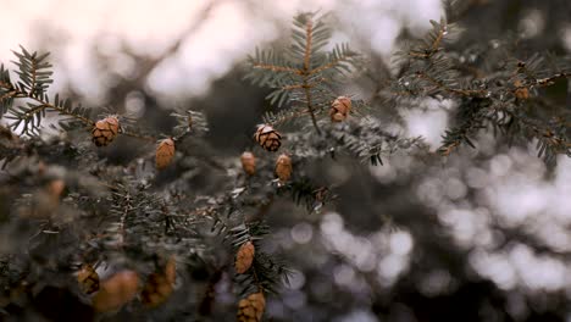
Q1. Tell me if the thin brown branch seen at (308, 72) is nearer to the camera than 700 mm.
A1. Yes.

Q2. When you look at this picture and think about how far things are from the camera, which would you say is nearer, the small pine cone seen at (116, 292) or the spot at (439, 31)?
A2. The small pine cone seen at (116, 292).

Q3. Next, the distance between the thin brown branch seen at (308, 72) and the small pine cone seen at (116, 292).
A3. 160 mm.

Q4. please estimate depth for the spot at (328, 70)
A4. 366 mm.

